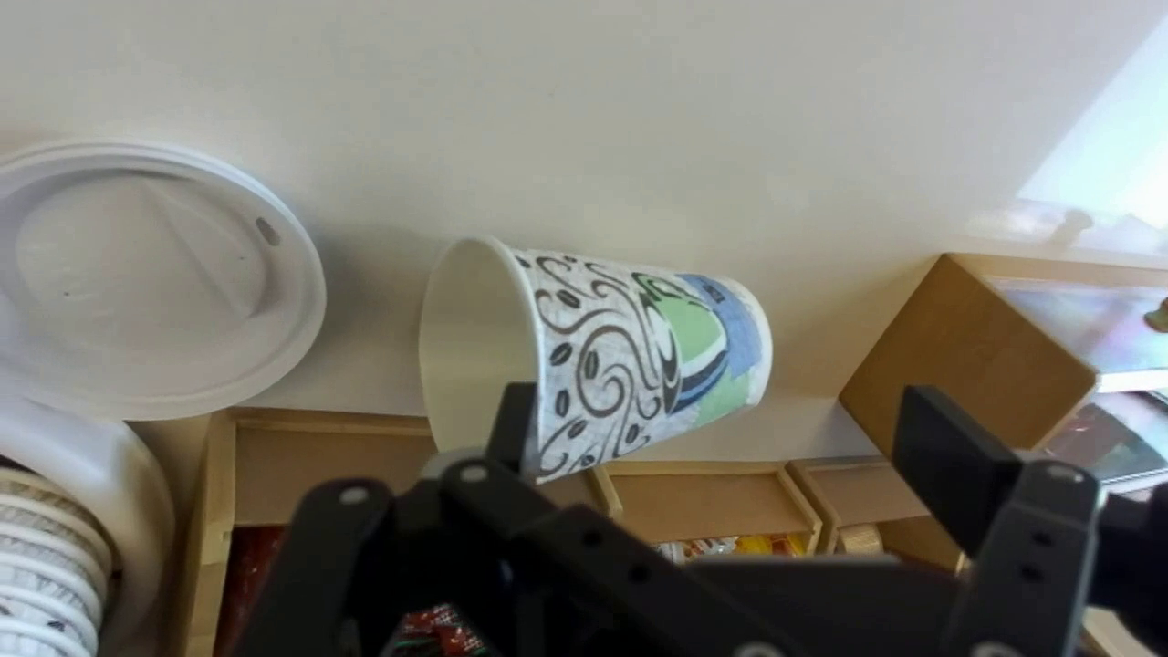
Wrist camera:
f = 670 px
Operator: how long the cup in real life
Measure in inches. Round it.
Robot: 5 inches
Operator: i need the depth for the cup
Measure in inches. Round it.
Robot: 8 inches
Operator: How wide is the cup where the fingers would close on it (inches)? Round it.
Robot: 3 inches
